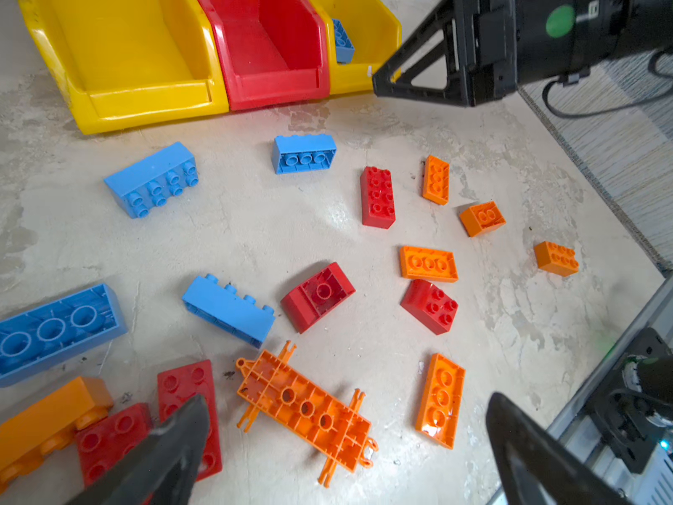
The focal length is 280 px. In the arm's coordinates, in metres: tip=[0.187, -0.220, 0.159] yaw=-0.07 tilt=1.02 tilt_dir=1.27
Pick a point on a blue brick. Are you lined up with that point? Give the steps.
Blue brick: at (30, 342)
Spot straight below the gripper: (288, 410)
Error right in the picture: about -0.155 m
Error up in the picture: about 0.032 m
Picture right, in the arm's axes = (cos(yaw), sin(yaw)) = (cos(-0.07), sin(-0.07)) = (0.998, -0.070)
Picture up, in the arm's axes = (-sin(yaw), cos(yaw)) = (0.070, 0.998)
Move = error right * picture right + error up * picture up = -0.155 * (0.998, -0.070) + 0.032 * (0.070, 0.998) = (-0.152, 0.043) m
New position = tip + move = (0.187, -0.220) + (-0.152, 0.043) = (0.035, -0.177) m
Length of the move = sqrt((-0.152)^2 + 0.043^2) = 0.158 m
Lined up (within 0.02 m)? 0.158 >= 0.02, so no
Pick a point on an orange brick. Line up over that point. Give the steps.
Orange brick: at (436, 423)
Spot straight below the gripper: (288, 410)
Error right in the picture: about 0.128 m
Error up in the picture: about -0.009 m
Picture right, in the arm's axes = (cos(yaw), sin(yaw)) = (cos(-0.07), sin(-0.07)) = (0.998, -0.070)
Picture up, in the arm's axes = (-sin(yaw), cos(yaw)) = (0.070, 0.998)
Move = error right * picture right + error up * picture up = 0.128 * (0.998, -0.070) + (-0.009) * (0.070, 0.998) = (0.127, -0.018) m
New position = tip + move = (0.187, -0.220) + (0.127, -0.018) = (0.314, -0.238) m
Length of the move = sqrt(0.127^2 + (-0.018)^2) = 0.128 m
Lined up before the move (within 0.02 m)? 0.128 >= 0.02, so no
